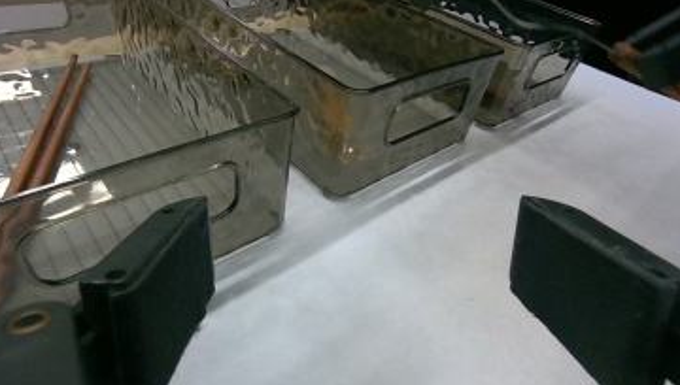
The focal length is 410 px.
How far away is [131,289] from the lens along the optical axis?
6.2cm

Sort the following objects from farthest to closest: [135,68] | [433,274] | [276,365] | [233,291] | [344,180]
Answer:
1. [135,68]
2. [344,180]
3. [433,274]
4. [233,291]
5. [276,365]

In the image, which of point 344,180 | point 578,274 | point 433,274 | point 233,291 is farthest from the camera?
point 344,180

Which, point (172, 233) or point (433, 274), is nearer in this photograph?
point (172, 233)

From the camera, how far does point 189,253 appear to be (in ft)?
0.281

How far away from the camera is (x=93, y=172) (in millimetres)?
134

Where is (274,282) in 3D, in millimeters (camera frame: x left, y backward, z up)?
(33, -206, -45)

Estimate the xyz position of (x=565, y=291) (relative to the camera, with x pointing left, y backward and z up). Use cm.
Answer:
(-4.4, -8.1, -1.9)

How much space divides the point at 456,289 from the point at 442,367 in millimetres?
47

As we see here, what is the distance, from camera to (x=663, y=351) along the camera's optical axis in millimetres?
65

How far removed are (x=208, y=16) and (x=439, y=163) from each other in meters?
0.199

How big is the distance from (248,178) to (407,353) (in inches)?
4.26

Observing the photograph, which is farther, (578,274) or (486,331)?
(486,331)

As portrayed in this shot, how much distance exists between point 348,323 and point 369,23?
28.9cm

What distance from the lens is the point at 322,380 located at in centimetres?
17.2

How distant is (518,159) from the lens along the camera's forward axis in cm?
33.3

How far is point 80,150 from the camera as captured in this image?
0.255m

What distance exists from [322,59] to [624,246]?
38.4cm

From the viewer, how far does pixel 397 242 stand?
0.790 ft

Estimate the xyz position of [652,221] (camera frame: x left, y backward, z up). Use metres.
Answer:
(-0.222, -0.295, -0.021)

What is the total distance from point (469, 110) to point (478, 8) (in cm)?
23.9

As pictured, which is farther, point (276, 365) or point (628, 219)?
point (628, 219)

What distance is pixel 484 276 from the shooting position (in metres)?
0.231
